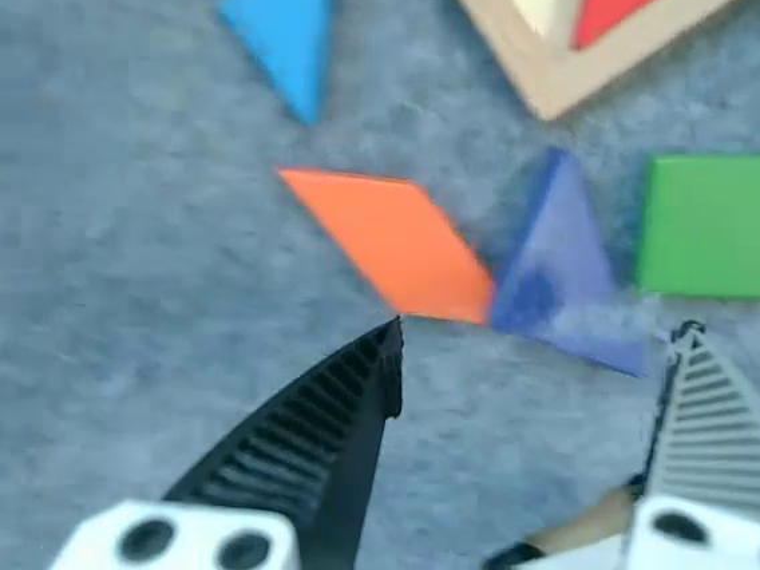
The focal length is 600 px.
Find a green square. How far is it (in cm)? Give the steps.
Location: (720, 212)
Edges: (719, 296), (726, 156)
Span in pixels = √((726 - 719)² + (296 - 156)²) = 140 px
Physical span ≈ 3.4 cm
Distance = focal length · physical span / span in pixels = 600 · 3.4 / 140 = 14.6 cm
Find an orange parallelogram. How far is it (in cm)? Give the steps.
Location: (384, 222)
Edges: (357, 267), (432, 203)
Span in pixels = √((432 - 357)² + (267 - 203)²) = 99 px
Physical span ≈ 2.6 cm
Distance = focal length · physical span / span in pixels = 600 · 2.6 / 99 = 15.8 cm
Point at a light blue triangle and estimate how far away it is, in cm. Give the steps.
Location: (281, 15)
Edges: (224, 17), (329, 26)
Span in pixels = √((329 - 224)² + (26 - 17)²) = 105 px
Physical span ≈ 2.5 cm
Distance = focal length · physical span / span in pixels = 600 · 2.5 / 105 = 14.3 cm
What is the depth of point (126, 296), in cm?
17.7
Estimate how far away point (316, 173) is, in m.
0.15
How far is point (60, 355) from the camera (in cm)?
18.4
